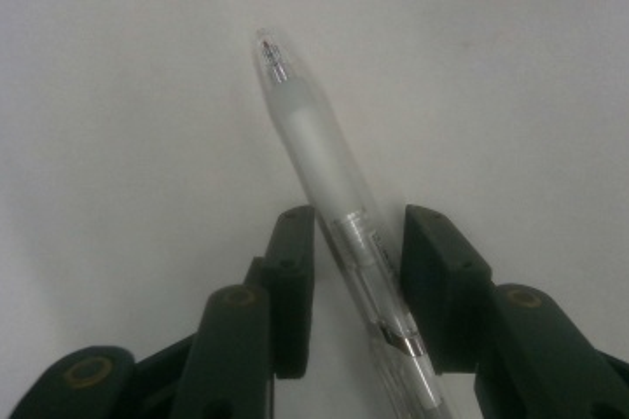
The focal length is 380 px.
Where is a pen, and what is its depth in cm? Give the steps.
Pixel: (304, 124)
Edges: (326, 235), (373, 215)
Size in pixels = √((373 − 326)² + (235 − 215)²) = 51 px
Real size ≈ 1.5 cm
Depth = focal length × real size / size in pixels = 380 × 1.5 / 51 = 11.2 cm
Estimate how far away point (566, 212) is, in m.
0.115
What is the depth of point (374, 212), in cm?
11.4
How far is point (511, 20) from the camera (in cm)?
11.2
